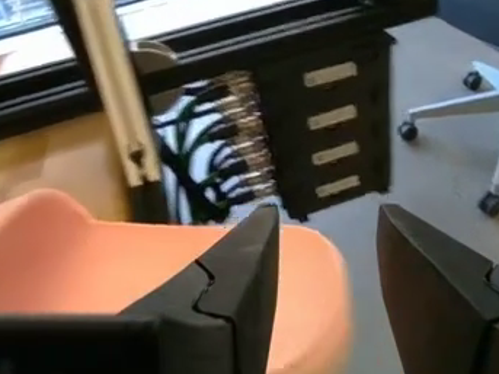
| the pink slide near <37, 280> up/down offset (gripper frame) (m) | down 0.06 |
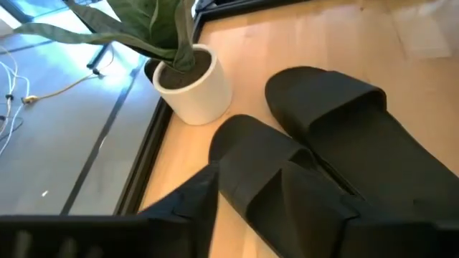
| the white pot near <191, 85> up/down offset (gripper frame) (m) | up 0.01 |
